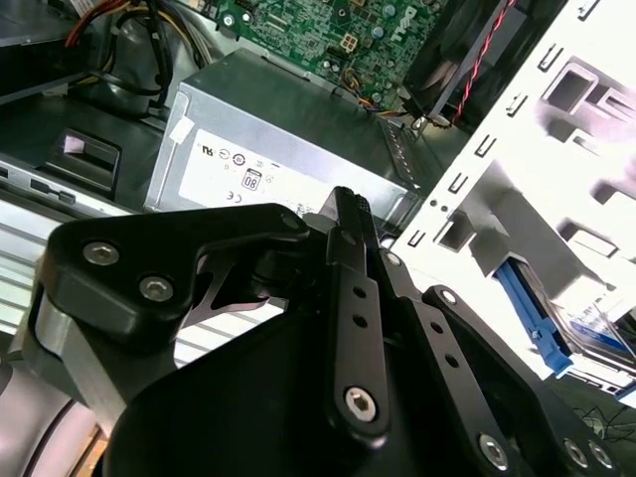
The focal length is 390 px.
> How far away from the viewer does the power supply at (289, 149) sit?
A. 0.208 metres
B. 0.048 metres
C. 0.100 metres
A
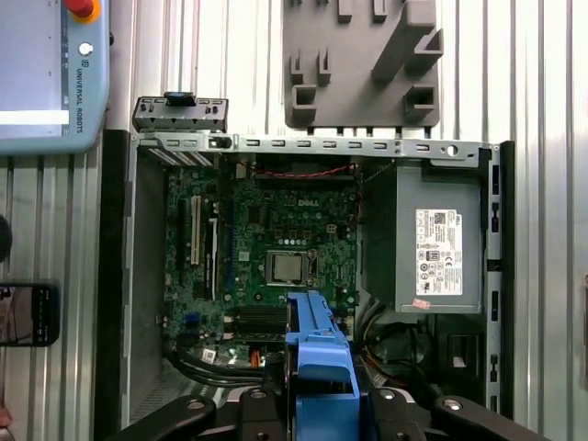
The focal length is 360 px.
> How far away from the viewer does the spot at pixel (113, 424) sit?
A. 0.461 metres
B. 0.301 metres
B
